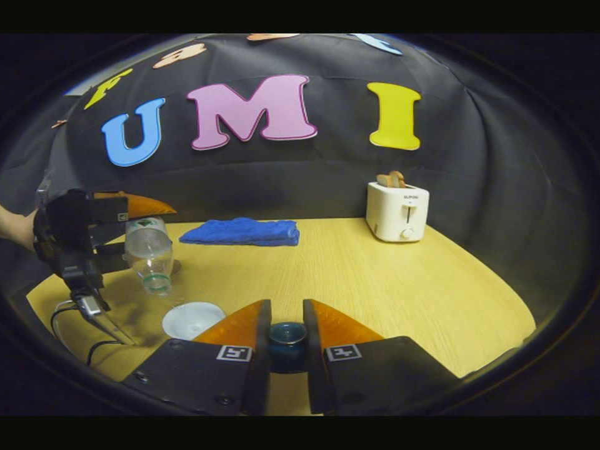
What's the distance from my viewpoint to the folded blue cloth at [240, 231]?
0.559m

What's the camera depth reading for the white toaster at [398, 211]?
0.440m

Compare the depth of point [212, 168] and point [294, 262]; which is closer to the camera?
point [294, 262]

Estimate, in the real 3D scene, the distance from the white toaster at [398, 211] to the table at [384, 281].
0.205m

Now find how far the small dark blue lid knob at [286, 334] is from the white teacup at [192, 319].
0.201m

